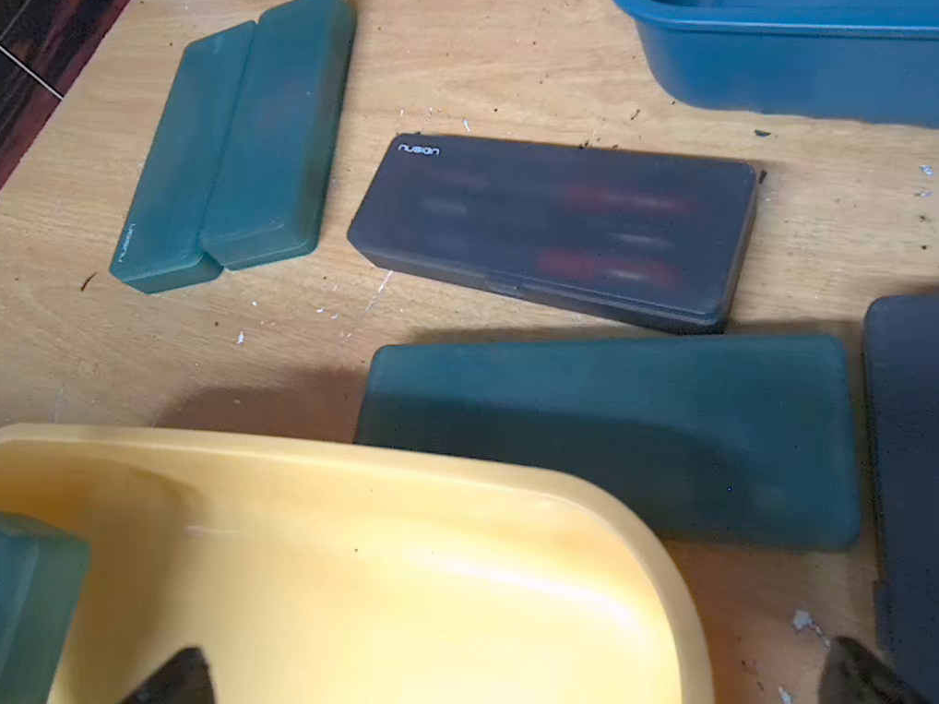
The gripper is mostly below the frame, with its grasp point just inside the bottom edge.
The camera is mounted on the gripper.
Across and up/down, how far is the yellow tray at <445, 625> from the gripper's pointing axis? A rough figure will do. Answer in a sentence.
It's 27 mm left and 124 mm down in the gripper's frame.
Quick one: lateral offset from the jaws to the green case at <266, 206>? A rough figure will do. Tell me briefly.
Maybe 144 mm left.
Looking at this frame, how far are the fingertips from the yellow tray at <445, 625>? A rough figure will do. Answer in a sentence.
That's about 168 mm.
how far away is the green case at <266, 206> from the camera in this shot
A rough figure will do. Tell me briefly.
About 364 mm from the camera.
